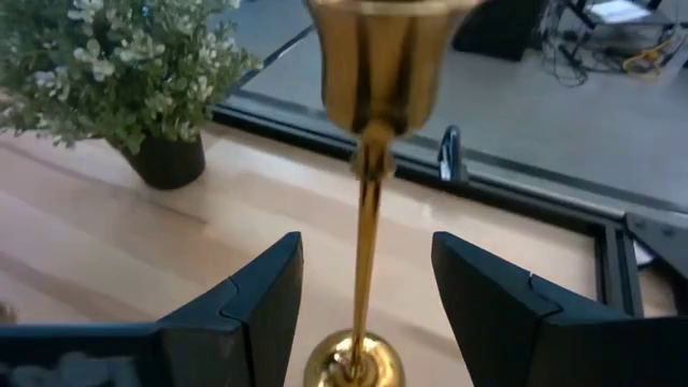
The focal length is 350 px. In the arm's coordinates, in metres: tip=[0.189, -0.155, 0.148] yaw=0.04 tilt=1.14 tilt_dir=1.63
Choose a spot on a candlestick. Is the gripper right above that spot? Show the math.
Candlestick: pixel (369, 232)
Spot straight below the gripper: (375, 250)
Error right in the image ≈ -0.003 m
Error up in the image ≈ 0.002 m
Image right, in the arm's axes = (cos(yaw), sin(yaw)) = (cos(0.04), sin(0.04)) = (0.999, 0.040)
Image up, in the arm's axes = (-sin(yaw), cos(yaw)) = (-0.040, 0.999)
Move = error right × image right + error up × image up = -0.003 × (0.999, 0.040) + 0.002 × (-0.040, 0.999) = (-0.003, 0.002) m
Goal = tip + move = (0.189, -0.155) + (-0.003, 0.002) = (0.186, -0.153) m
Length of the move = √((-0.003)² + 0.002²) = 0.004 m
Lined up (within 0.02 m)? 0.004 < 0.02, so yes
